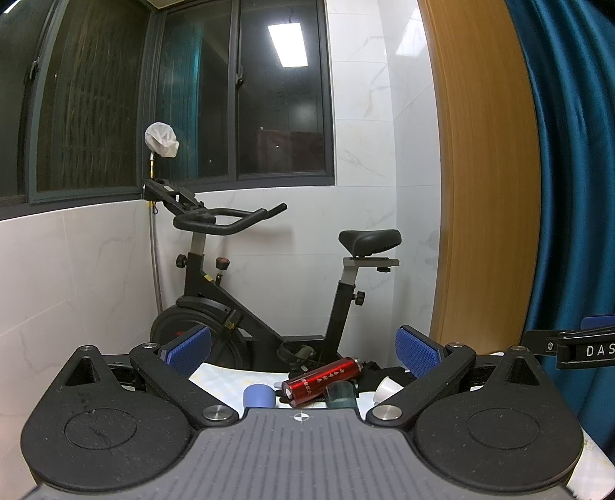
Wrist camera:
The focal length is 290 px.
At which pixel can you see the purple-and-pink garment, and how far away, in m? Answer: No purple-and-pink garment in view, so I can't say.
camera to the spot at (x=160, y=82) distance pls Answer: 1.27 meters or so.
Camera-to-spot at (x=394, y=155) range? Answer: It's 1.14 meters away.
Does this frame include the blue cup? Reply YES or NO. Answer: YES
